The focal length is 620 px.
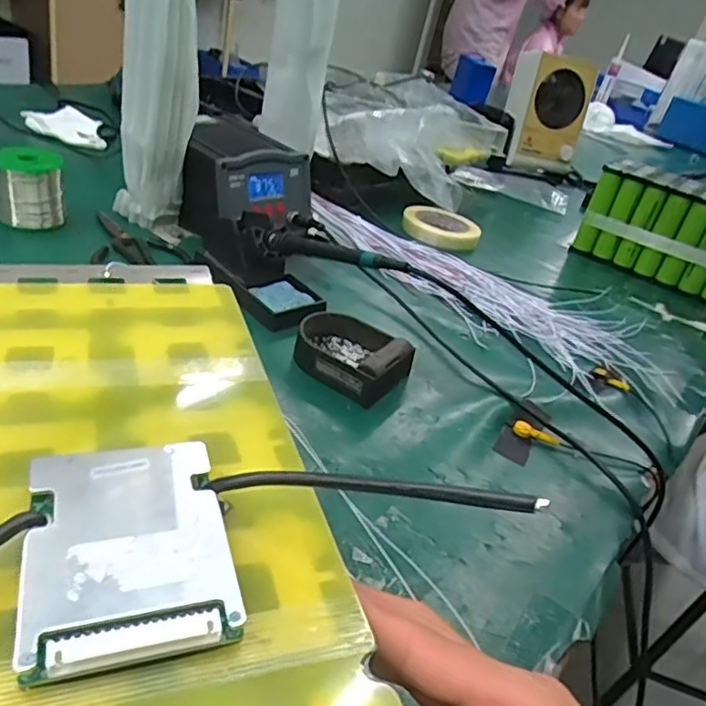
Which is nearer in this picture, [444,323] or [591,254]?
[444,323]

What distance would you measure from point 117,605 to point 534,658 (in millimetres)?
279

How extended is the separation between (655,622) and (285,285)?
1.161 m

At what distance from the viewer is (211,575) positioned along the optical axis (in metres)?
0.190

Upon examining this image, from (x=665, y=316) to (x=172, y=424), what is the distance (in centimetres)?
76.7

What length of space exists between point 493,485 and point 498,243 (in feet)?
1.879

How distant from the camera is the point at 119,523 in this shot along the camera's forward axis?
20.2cm

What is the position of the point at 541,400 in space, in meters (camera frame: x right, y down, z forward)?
(0.179, 0.045, 0.585)

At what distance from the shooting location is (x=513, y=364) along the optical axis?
2.042 feet

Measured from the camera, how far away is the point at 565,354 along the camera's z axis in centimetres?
66.4

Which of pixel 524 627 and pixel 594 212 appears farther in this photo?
pixel 594 212

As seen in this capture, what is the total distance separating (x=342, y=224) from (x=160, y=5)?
1.032 ft

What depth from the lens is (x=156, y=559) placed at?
0.193 meters

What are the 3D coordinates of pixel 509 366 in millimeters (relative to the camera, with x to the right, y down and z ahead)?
(157, 13, 618)

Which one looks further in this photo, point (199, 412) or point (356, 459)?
point (356, 459)

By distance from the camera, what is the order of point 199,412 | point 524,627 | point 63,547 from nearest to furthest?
point 63,547 < point 199,412 < point 524,627

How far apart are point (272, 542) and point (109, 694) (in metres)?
0.069

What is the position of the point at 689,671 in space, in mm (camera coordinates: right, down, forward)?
(745, 707, 1367)

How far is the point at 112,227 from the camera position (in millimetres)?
708

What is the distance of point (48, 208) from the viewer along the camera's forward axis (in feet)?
2.257

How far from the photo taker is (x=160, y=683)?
17.3cm

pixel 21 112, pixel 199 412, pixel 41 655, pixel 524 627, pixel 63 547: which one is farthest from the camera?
pixel 21 112

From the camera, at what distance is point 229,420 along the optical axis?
270 mm
